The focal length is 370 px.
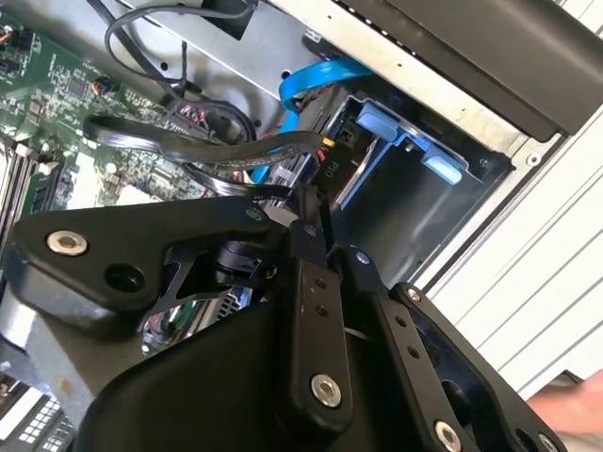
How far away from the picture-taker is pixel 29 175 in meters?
0.295

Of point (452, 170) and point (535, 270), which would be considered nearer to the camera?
point (452, 170)

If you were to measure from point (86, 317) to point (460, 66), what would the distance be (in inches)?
5.11

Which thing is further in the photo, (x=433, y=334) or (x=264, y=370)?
(x=433, y=334)

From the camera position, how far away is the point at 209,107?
0.906ft

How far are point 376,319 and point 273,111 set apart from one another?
0.231 m

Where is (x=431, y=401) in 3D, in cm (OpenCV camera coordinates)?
(2.6, 3.4, 7.2)

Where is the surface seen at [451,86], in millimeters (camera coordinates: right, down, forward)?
(52, -48, 128)

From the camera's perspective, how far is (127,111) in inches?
11.36

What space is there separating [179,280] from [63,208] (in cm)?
29.1

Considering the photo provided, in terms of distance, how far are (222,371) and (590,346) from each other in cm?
44.7

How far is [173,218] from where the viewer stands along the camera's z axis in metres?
0.094

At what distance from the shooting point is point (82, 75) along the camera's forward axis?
11.01 inches

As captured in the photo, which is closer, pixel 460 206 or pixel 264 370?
pixel 264 370

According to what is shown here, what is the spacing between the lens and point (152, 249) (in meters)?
0.081

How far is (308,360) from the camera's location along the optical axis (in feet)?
0.231

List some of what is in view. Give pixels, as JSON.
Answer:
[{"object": "blue flat cable", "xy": [316, 76]}, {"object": "black wire plug", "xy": [330, 169]}]

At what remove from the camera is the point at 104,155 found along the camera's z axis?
30.3 centimetres
